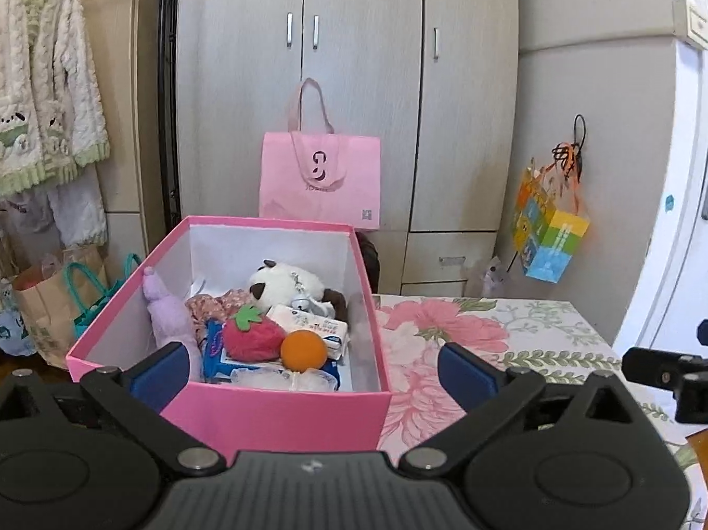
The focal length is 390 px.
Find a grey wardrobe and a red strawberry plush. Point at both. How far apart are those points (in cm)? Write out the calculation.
Grey wardrobe: pixel (347, 65), depth: about 99.1 cm
Red strawberry plush: pixel (250, 338), depth: about 32.6 cm
Offset in the image plane: about 62.1 cm
Depth offset = 99.1 - 32.6 = 66.5 cm
Distance = sqrt(offset in the image plane^2 + depth offset^2) = sqrt(62.1^2 + 66.5^2) = 91.0 cm
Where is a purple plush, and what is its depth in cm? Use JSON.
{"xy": [167, 317], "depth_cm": 32.4}
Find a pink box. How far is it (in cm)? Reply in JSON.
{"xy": [274, 415], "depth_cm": 20.9}
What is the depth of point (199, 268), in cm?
48.7
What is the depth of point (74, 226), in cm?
109.1
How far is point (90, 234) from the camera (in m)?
1.13
